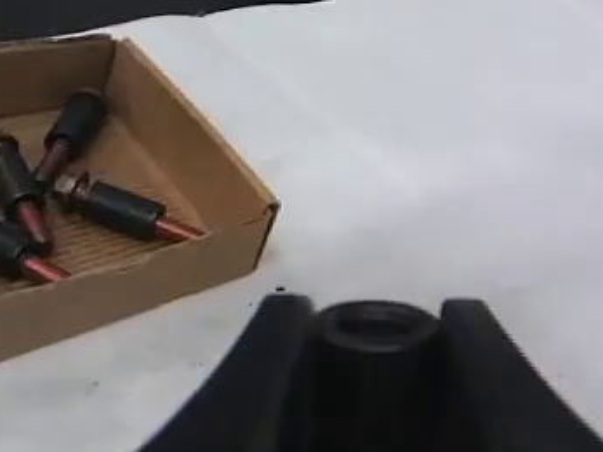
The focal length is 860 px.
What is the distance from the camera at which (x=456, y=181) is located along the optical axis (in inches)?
20.11

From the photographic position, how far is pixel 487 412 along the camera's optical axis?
87mm

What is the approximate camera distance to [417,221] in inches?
18.58

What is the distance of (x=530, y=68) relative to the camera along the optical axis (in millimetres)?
663

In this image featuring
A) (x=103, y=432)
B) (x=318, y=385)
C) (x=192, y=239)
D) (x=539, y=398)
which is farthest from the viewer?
(x=192, y=239)

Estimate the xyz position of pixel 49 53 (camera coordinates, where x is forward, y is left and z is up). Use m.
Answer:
(0.448, 0.130, 0.090)

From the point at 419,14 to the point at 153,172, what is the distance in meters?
0.333

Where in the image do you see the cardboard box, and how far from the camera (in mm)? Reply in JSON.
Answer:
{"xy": [86, 308], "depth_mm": 351}

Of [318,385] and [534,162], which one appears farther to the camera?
[534,162]

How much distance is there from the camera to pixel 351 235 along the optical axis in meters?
0.449

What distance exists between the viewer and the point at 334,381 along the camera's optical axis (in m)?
0.108

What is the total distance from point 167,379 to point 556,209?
0.270 meters

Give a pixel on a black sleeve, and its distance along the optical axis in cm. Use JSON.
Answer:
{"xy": [374, 435], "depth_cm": 10.8}

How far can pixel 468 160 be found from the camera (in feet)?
1.749

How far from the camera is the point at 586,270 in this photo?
0.472 meters

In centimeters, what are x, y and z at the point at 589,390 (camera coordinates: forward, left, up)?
(40.1, -13.4, -7.6)

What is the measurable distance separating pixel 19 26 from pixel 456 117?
28.4 centimetres

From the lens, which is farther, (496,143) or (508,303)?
(496,143)

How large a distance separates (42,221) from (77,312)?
0.062 meters
